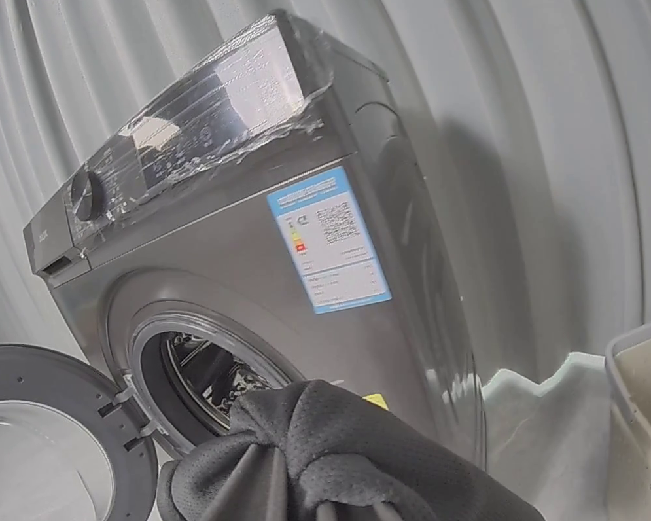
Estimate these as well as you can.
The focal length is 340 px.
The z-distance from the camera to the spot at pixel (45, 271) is 46.9 cm.
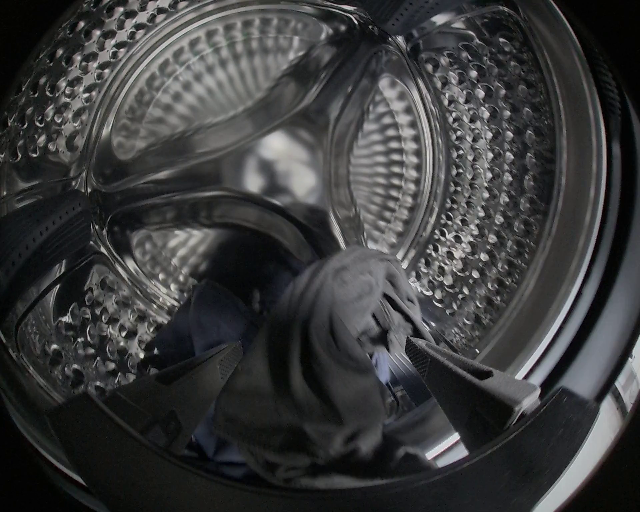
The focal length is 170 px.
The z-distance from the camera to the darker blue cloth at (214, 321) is 12.9 cm.
